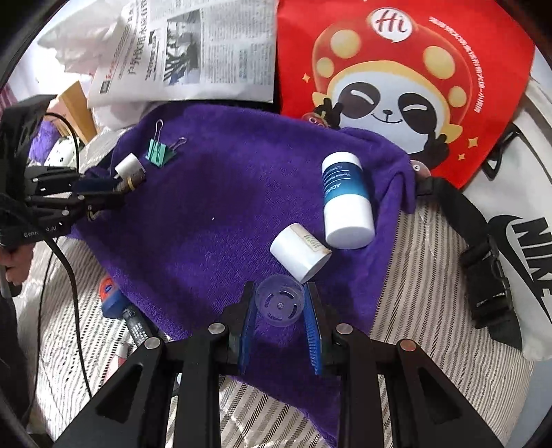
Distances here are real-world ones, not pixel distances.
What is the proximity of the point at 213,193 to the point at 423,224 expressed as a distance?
20.5cm

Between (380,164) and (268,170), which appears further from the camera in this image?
(268,170)

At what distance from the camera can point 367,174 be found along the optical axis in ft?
0.573

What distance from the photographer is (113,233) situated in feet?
0.556

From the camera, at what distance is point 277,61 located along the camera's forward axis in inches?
6.22

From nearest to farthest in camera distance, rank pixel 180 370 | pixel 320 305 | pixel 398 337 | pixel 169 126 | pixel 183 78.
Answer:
pixel 180 370
pixel 320 305
pixel 398 337
pixel 183 78
pixel 169 126

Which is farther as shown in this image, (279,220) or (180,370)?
(279,220)

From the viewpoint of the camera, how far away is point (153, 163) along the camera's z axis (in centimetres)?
21.5

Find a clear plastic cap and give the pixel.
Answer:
[280, 305]

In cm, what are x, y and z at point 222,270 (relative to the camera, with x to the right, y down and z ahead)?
(-4.4, 2.7, 15.2)

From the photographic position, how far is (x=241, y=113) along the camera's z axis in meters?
0.206

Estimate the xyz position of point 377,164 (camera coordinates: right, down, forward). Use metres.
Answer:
(0.086, -0.061, 0.167)

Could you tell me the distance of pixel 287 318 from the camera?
0.410 ft

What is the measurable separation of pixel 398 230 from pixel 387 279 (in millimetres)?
49

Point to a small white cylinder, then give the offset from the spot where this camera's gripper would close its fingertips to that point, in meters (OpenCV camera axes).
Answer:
(300, 253), offset (0.011, -0.024, 0.000)

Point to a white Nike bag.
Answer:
(518, 224)

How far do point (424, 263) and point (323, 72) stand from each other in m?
0.195

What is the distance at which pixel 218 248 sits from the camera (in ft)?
0.526

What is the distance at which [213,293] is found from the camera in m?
0.144

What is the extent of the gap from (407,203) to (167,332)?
21.2 cm
